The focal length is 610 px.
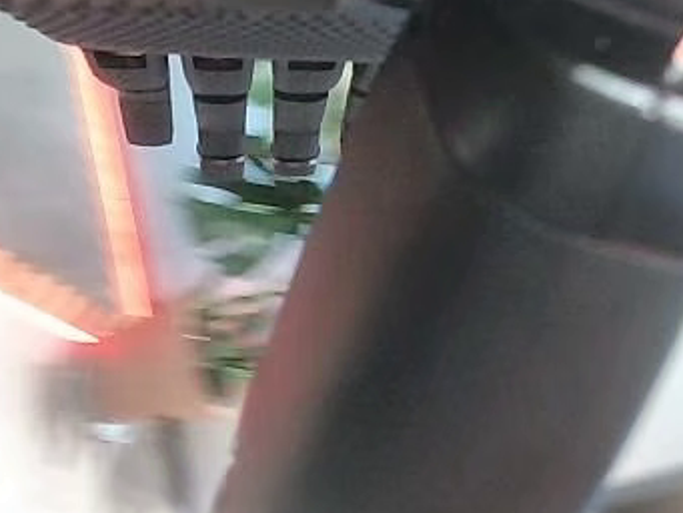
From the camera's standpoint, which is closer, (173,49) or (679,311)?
(679,311)

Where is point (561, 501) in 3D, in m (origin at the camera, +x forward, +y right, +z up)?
(0.069, 0.022, -0.025)

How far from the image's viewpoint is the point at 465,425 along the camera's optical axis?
0.066m

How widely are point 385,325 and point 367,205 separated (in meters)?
0.013

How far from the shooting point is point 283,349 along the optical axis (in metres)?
0.076

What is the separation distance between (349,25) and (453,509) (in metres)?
0.056

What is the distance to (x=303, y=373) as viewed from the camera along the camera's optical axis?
2.83 inches

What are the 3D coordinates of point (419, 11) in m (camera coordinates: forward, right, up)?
(0.061, 0.008, 0.025)

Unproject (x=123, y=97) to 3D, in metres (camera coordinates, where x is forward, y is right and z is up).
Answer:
(0.136, -0.051, 0.038)

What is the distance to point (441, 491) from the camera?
70 mm

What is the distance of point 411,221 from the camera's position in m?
0.061

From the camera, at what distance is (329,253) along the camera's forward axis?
0.069 meters

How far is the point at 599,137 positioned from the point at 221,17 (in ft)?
0.156

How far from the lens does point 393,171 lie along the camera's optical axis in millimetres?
62

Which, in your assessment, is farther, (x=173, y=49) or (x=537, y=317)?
(x=173, y=49)

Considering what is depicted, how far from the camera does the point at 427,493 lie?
0.231ft

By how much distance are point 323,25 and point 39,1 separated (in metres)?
0.034

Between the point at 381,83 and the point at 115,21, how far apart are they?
1.51 inches

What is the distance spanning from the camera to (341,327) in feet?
0.222
